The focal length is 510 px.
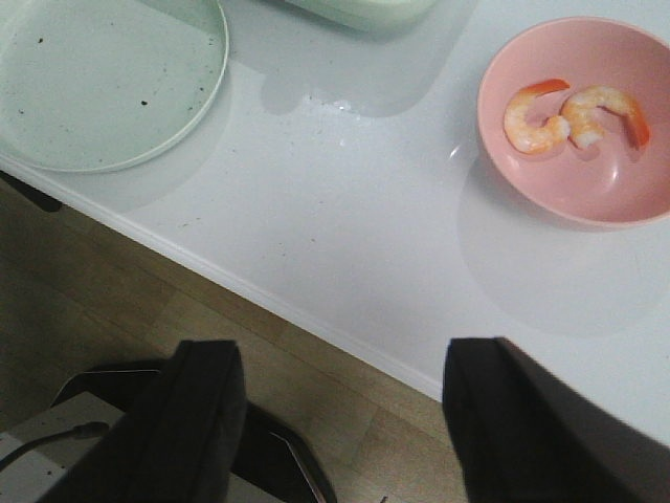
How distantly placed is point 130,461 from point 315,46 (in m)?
0.350

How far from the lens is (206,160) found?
0.355 meters

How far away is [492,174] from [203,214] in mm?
185

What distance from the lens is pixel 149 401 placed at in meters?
0.096

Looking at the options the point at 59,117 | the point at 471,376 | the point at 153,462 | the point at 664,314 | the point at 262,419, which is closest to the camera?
the point at 153,462

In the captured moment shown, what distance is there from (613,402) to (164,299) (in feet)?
3.183

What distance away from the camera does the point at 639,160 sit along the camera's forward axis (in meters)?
0.329

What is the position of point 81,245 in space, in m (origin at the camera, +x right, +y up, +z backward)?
(-0.561, -0.014, -1.162)

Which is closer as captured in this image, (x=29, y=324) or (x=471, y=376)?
(x=471, y=376)

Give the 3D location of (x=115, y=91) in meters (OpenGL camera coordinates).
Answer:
(-0.152, 0.104, -0.367)

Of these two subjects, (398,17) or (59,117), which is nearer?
(398,17)

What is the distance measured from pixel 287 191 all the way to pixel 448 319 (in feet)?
0.440

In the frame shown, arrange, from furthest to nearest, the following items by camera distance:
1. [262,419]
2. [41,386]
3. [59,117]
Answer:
[41,386] > [262,419] > [59,117]

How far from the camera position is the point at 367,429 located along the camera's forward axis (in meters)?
1.022

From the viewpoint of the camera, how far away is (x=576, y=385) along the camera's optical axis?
306 mm

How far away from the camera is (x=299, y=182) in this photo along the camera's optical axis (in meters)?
0.350

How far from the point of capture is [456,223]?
0.339 meters

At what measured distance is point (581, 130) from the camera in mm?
338

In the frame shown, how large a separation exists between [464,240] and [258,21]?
8.76 inches

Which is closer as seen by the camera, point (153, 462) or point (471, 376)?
point (153, 462)

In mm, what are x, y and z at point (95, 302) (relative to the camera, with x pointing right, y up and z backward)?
(-510, -136, -1123)

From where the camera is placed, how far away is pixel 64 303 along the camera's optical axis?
112.5 cm

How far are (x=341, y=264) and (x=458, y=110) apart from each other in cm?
13.9
